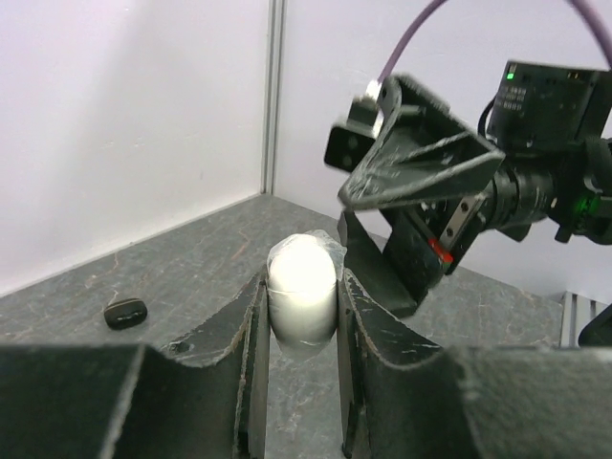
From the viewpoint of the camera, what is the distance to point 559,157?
273mm

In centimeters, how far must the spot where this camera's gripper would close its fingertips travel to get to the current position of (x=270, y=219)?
71.7

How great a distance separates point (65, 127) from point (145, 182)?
0.173 metres

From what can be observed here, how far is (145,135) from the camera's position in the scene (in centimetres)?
69.0

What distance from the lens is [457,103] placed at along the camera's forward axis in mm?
704

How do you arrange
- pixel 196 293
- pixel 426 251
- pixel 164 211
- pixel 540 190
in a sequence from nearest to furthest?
pixel 426 251 < pixel 540 190 < pixel 196 293 < pixel 164 211

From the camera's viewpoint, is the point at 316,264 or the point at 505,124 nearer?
the point at 316,264

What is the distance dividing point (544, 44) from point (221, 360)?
2.443ft

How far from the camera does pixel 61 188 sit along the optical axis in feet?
1.967

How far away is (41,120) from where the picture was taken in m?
0.545

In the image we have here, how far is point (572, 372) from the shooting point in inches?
1.30

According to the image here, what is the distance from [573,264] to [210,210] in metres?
0.747

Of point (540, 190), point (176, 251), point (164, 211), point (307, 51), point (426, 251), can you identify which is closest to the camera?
point (426, 251)

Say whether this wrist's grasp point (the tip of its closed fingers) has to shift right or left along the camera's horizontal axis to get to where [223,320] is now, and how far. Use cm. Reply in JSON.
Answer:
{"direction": "left", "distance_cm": 2.1}

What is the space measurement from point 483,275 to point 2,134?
2.711ft

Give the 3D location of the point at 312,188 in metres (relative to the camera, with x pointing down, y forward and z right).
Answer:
(-0.107, 0.956, 0.002)

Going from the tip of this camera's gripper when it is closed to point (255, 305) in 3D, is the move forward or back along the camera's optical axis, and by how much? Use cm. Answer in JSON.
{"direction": "back", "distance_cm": 4.3}

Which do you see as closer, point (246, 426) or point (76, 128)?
point (246, 426)

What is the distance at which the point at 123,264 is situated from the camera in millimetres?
647

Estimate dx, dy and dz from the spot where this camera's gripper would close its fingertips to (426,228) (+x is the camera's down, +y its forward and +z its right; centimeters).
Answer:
(-2.1, 9.7, 7.7)

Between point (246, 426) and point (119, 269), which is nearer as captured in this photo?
point (246, 426)

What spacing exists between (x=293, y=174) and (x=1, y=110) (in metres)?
0.602

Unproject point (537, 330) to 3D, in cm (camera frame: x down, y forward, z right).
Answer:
(16.0, 59.9, 36.5)

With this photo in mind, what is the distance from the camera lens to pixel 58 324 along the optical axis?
1.663 feet

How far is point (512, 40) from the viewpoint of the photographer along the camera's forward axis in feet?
2.051

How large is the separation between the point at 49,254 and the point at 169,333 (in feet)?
0.912

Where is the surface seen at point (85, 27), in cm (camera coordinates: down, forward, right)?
(-30.4, 55.2, -33.7)
